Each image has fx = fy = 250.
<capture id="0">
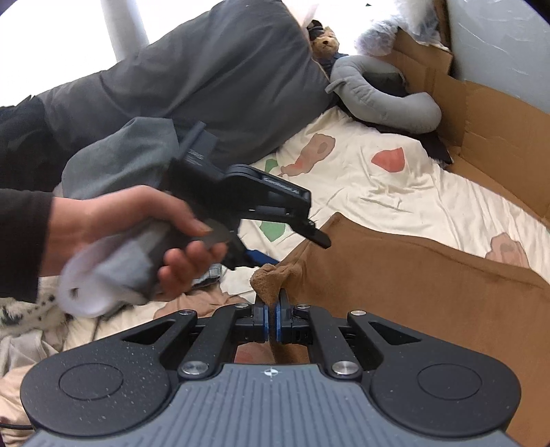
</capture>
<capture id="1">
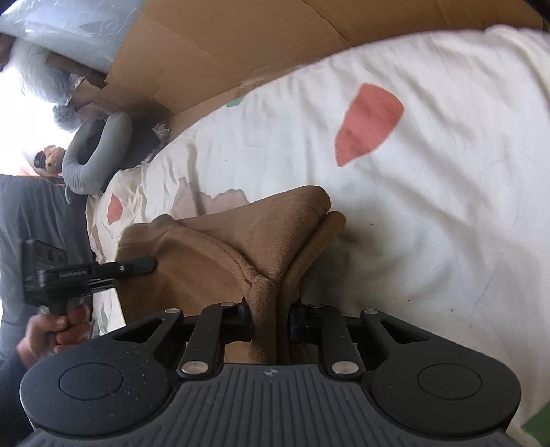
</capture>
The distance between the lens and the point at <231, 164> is 308 millimeters.
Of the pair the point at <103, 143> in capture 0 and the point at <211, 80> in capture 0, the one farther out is the point at <211, 80> in capture 0.
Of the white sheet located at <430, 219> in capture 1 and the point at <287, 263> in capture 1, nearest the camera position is the point at <287, 263> in capture 1.
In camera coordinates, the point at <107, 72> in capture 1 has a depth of 455 millimeters.
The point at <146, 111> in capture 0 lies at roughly 519 millimeters from the camera.
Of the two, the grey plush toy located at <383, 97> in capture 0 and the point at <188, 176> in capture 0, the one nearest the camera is the point at <188, 176> in capture 0.
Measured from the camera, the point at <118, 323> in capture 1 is 450 millimeters away.
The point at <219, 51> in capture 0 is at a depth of 497 millimeters.
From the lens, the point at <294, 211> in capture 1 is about 130 millimeters away.
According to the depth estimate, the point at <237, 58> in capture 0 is 513 millimeters from the camera.
